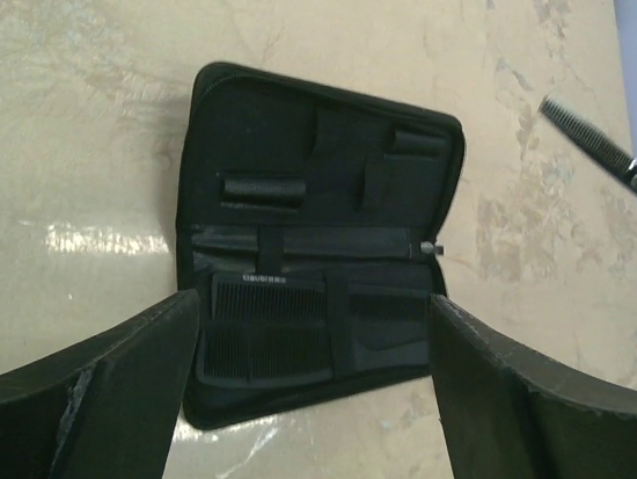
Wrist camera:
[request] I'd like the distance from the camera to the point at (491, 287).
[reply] 429 millimeters
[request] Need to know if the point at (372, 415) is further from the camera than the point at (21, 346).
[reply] Yes
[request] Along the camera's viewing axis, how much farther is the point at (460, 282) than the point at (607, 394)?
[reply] 335 millimeters
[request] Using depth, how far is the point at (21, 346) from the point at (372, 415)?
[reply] 230 millimeters
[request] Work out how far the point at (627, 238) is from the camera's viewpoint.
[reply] 611 millimeters
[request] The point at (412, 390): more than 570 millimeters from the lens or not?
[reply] No
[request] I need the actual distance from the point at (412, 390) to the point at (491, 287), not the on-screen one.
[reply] 137 millimeters
